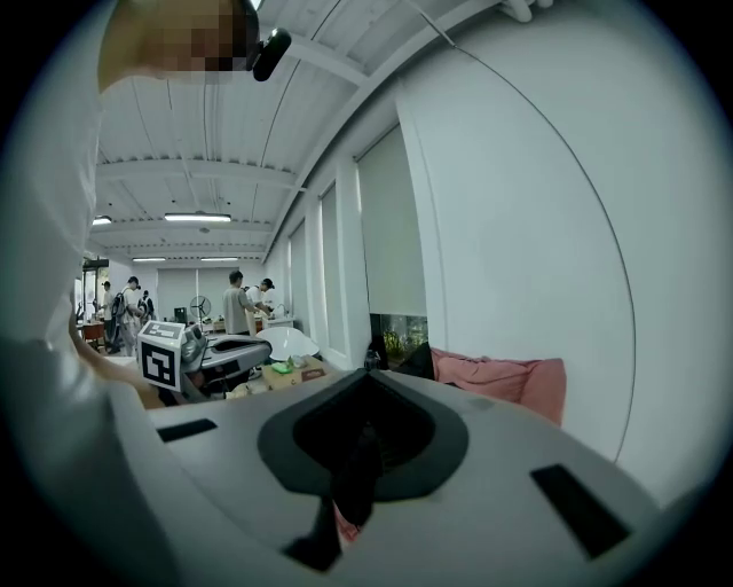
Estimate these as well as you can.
### Out of the surface at column 254, row 236 and the pink seat at column 503, row 376, which one is the farther away?
The surface at column 254, row 236

### Would you say the surface at column 281, row 240 is behind the surface at column 372, row 222, depth-wise, from the camera's view?
Yes

### Could you tell me how far apart the surface at column 459, row 138 and the surface at column 294, row 265 really are, in centimeters?
361 centimeters

### From the camera's point of view, is the surface at column 459, row 138 or the surface at column 235, row 325 farther away?
The surface at column 235, row 325

### Estimate the distance that separates the pink seat at column 503, row 376 and the surface at column 372, row 222. Measure in centimeters.
148 centimeters

### Please give distance of the surface at column 281, row 240 from the surface at column 235, row 325. Measure in centimeters.
251 centimeters

### From the camera, how far is the surface at column 294, row 265, in centimeters?
362 centimeters

